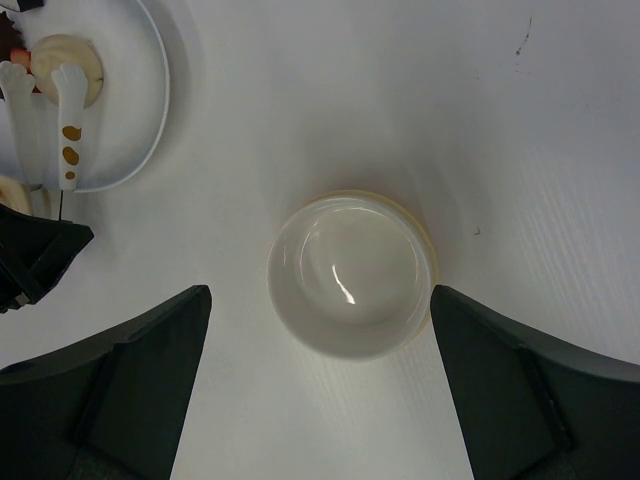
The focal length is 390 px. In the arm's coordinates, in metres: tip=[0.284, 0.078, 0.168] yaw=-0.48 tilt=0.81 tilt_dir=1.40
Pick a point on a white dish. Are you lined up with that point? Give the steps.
White dish: at (352, 270)
Where the gripper would land if it went straight down: (383, 249)
Offset right in the image ~ -0.024 m
Offset up in the image ~ -0.017 m
Image right, in the arm's axes = (cos(yaw), sin(yaw)) = (cos(-0.48), sin(-0.48)) = (0.887, -0.462)
Image up, in the arm's axes = (-sin(yaw), cos(yaw)) = (0.462, 0.887)
Move = offset right * image right + offset up * image up = -0.024 * (0.887, -0.462) + (-0.017) * (0.462, 0.887) = (-0.029, -0.004) m
New position = tip + move = (0.284, 0.078) + (-0.029, -0.004) = (0.255, 0.074) m
Distance to move = sqrt((-0.029)**2 + (-0.004)**2) = 0.029 m
Lined up (within 0.02 m)? 0.029 >= 0.02, so no
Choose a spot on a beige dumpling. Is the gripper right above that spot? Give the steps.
Beige dumpling: at (54, 50)
Where the gripper would land if it went straight down: (383, 249)
Offset right in the image ~ -0.266 m
Offset up in the image ~ 0.162 m
Image right, in the arm's axes = (cos(yaw), sin(yaw)) = (cos(-0.48), sin(-0.48)) = (0.887, -0.462)
Image up, in the arm's axes = (-sin(yaw), cos(yaw)) = (0.462, 0.887)
Move = offset right * image right + offset up * image up = -0.266 * (0.887, -0.462) + 0.162 * (0.462, 0.887) = (-0.161, 0.267) m
New position = tip + move = (0.284, 0.078) + (-0.161, 0.267) = (0.123, 0.345) m
Distance to move = sqrt((-0.161)**2 + 0.267**2) = 0.312 m
Lined up (within 0.02 m)? 0.312 >= 0.02, so no
